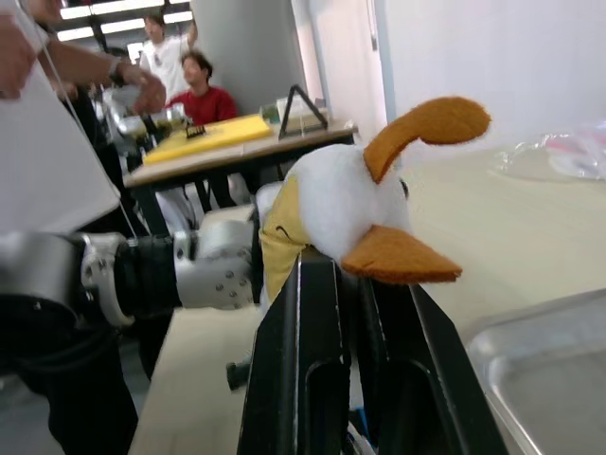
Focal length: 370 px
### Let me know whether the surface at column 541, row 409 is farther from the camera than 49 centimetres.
no

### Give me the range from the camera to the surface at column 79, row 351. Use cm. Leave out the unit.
26.3

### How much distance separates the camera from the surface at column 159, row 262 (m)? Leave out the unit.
0.265

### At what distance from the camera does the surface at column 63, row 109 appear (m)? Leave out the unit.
0.623

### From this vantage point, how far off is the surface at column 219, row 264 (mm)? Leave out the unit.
257

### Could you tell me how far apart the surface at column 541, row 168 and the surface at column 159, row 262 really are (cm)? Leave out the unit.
55.1

